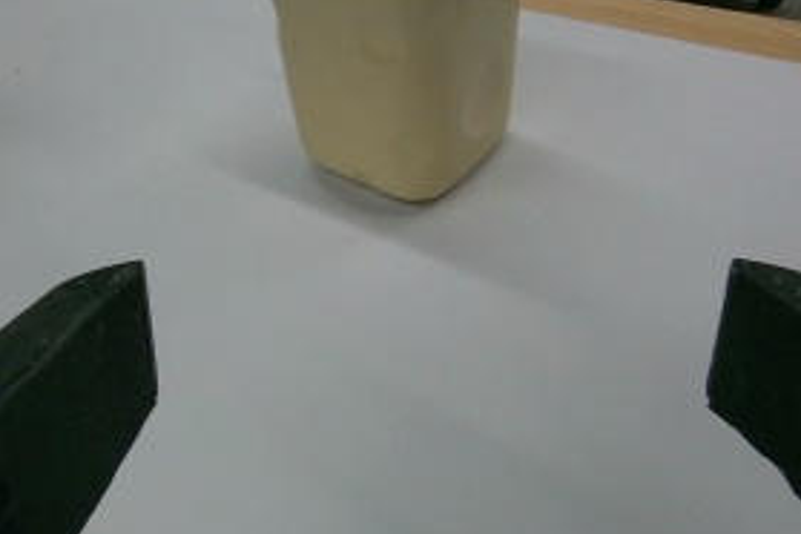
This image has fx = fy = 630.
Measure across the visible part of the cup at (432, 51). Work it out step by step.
Physical size ≈ 9.5 cm
Opposite edges: (282, 51), (515, 51)
Size in pixels = 515 − 282 = 233 px
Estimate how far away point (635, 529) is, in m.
0.171
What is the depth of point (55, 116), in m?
0.360
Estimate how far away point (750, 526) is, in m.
0.169
